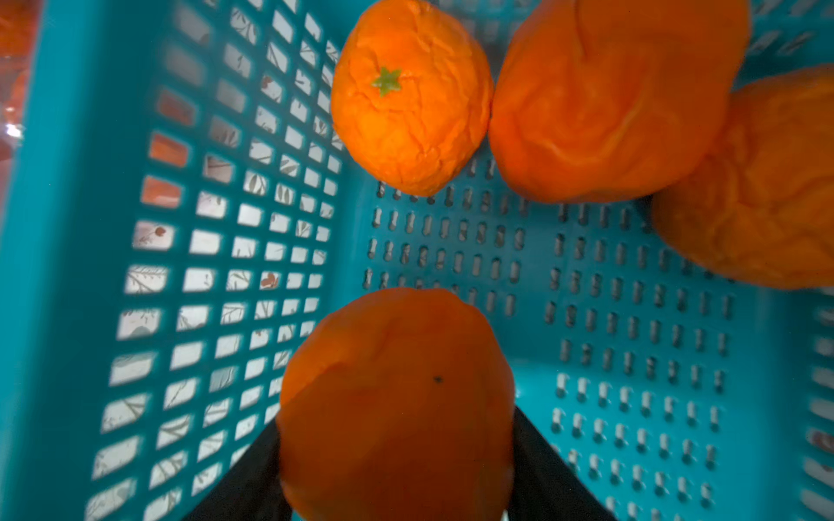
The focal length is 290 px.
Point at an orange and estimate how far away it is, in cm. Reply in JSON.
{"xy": [412, 80], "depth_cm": 10.3}
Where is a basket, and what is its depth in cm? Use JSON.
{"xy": [198, 225], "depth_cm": 8.7}
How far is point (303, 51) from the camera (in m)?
0.115
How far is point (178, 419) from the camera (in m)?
0.090
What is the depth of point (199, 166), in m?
0.084
